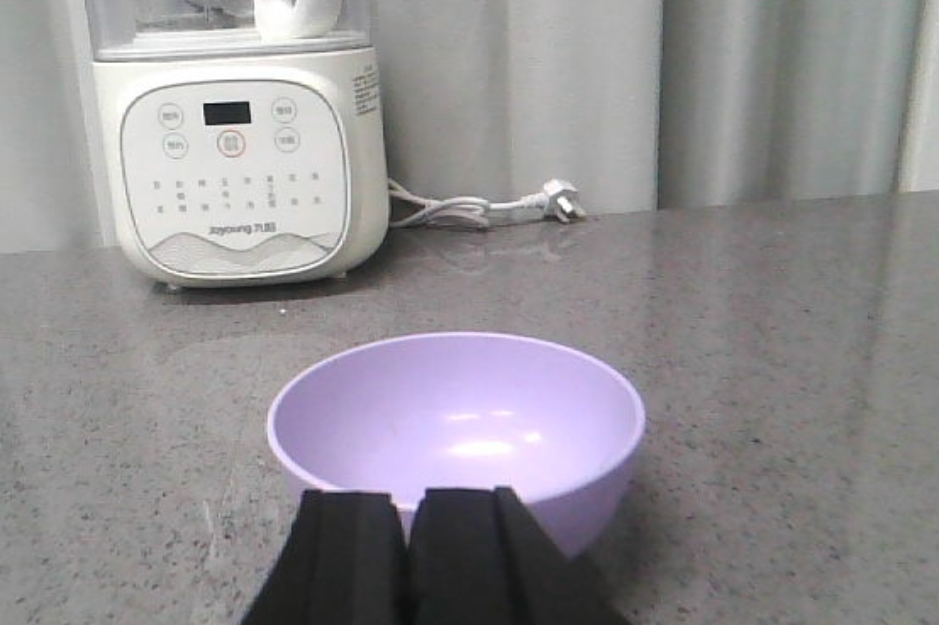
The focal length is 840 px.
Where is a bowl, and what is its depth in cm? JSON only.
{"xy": [400, 417], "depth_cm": 35.1}
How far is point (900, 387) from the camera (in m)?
0.425
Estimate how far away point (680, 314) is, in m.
0.532
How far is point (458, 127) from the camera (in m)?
0.746
